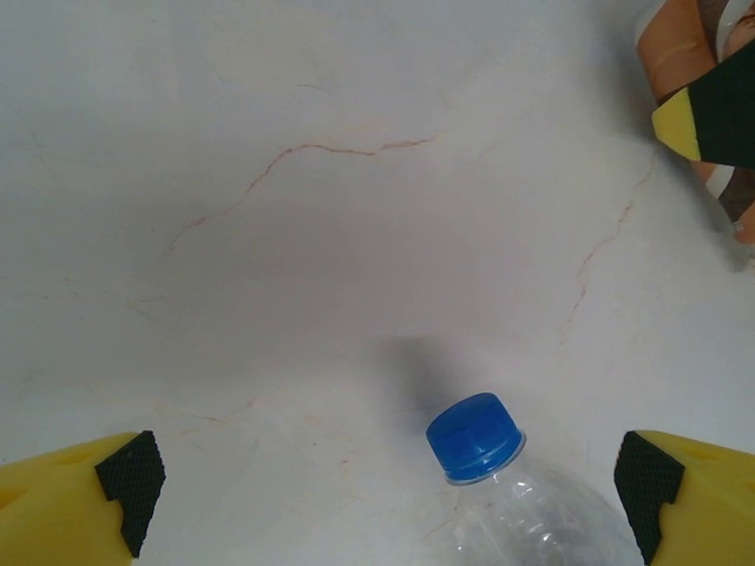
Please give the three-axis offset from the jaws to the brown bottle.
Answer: 0.154 m right; 0.072 m up; 0.189 m forward
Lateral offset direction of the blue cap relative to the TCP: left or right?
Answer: right
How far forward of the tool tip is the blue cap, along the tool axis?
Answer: ~0.047 m
